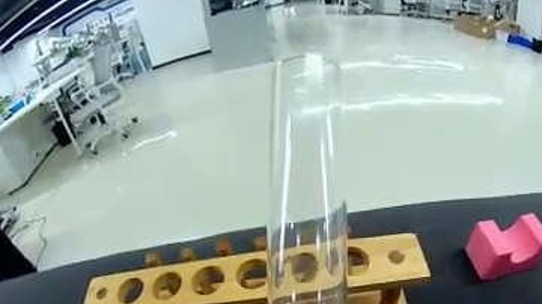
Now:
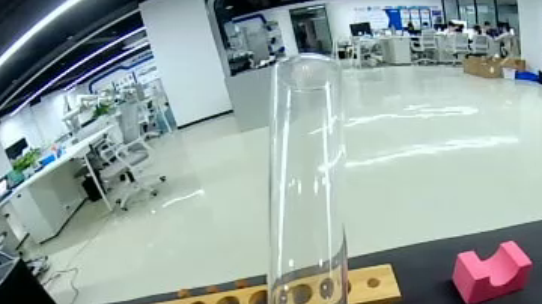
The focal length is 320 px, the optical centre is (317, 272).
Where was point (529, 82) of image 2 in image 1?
[521, 47]
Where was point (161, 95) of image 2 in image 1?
[137, 35]
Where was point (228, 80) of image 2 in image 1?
[207, 20]
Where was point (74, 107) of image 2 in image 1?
[46, 51]
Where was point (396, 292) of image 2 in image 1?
[424, 272]
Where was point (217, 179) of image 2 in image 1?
[191, 120]
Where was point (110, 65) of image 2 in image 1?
[86, 7]
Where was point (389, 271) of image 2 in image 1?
[414, 243]
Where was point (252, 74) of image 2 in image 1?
[233, 14]
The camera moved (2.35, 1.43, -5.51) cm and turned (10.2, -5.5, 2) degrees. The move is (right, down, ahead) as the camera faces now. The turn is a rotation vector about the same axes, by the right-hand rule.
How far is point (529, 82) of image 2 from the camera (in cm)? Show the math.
Same point in image 1: (521, 47)
Lens distortion: too large to triangulate
Depth by eye ≈ 407.1 cm
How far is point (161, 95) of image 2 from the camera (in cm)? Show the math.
Same point in image 1: (137, 35)
Lens distortion: too large to triangulate
Depth by eye ≈ 404.0 cm
